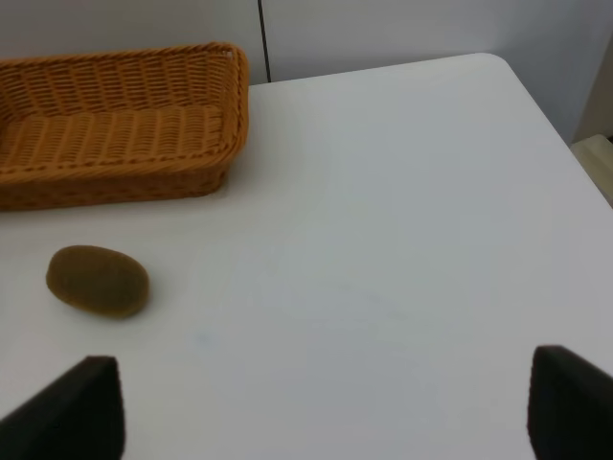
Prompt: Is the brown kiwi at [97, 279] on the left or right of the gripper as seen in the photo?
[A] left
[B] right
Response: [A]

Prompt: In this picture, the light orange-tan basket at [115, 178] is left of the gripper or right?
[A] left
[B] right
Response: [A]

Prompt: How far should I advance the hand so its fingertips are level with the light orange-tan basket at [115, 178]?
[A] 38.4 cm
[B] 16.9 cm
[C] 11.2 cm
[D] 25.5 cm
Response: [A]

